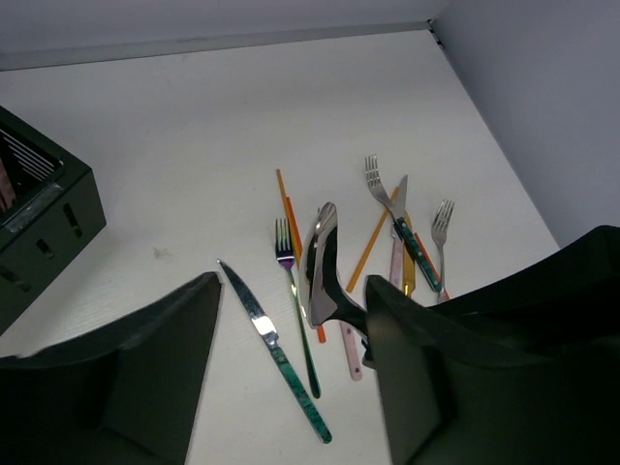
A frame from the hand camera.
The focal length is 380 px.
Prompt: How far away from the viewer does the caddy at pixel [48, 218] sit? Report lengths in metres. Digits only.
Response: 0.28

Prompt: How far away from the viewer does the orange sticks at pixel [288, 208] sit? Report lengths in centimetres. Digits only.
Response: 48

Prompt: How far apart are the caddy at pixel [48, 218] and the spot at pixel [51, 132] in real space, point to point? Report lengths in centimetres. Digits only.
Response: 19

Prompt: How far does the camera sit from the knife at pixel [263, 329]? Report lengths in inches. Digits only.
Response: 17

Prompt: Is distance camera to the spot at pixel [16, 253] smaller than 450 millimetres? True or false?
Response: True

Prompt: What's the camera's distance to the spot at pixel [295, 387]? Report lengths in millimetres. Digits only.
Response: 412

